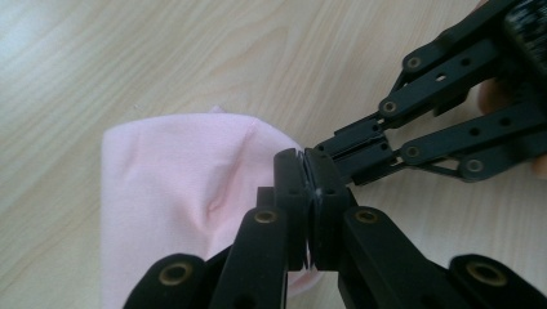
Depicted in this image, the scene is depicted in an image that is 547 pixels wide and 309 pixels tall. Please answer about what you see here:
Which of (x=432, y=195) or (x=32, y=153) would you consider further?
(x=432, y=195)

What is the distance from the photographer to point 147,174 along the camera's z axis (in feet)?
0.396

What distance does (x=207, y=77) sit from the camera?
170 mm

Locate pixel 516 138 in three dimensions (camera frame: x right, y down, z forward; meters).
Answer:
(0.090, -0.006, 0.102)

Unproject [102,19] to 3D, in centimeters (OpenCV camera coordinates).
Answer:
(-10.7, -8.5, 17.5)

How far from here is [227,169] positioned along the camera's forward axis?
0.126 metres

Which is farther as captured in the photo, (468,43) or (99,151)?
(99,151)

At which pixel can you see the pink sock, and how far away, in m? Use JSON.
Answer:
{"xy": [174, 179], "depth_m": 0.121}

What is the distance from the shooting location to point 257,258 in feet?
0.191

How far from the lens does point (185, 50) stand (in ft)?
0.575

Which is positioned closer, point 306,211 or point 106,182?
point 306,211

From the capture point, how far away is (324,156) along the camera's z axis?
97 millimetres

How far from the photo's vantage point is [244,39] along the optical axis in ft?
0.612

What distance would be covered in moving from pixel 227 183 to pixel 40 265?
0.088 meters

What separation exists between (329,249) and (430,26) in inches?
9.05

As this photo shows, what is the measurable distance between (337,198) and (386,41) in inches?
7.08

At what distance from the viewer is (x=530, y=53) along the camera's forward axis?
0.334 ft

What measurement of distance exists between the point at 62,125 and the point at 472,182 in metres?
0.194
